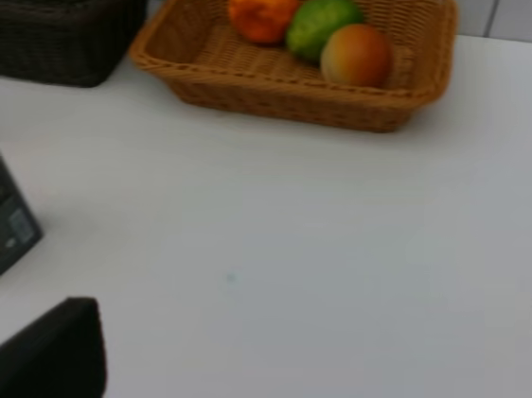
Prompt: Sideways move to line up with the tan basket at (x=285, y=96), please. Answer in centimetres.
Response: left 1.8

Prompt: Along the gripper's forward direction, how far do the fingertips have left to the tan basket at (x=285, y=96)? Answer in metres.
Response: 0.414

